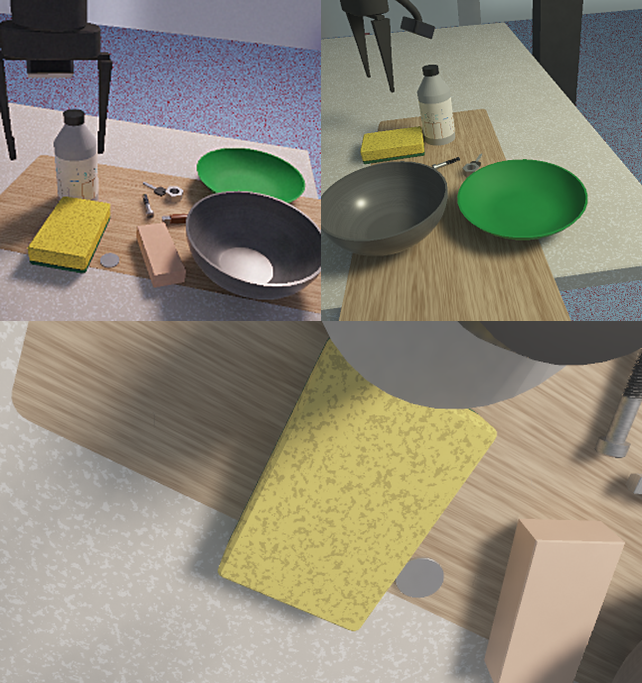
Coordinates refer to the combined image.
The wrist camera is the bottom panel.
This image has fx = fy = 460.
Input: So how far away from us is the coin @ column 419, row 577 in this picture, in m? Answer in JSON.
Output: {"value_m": 0.239}
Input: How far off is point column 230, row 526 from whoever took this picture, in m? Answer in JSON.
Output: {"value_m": 0.230}
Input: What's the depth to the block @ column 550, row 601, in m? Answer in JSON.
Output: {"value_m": 0.220}
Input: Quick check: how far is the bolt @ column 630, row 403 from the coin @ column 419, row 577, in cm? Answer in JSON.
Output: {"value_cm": 12.0}
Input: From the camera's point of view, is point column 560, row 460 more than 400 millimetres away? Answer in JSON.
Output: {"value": false}
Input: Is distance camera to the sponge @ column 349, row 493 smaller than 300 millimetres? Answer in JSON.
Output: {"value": true}
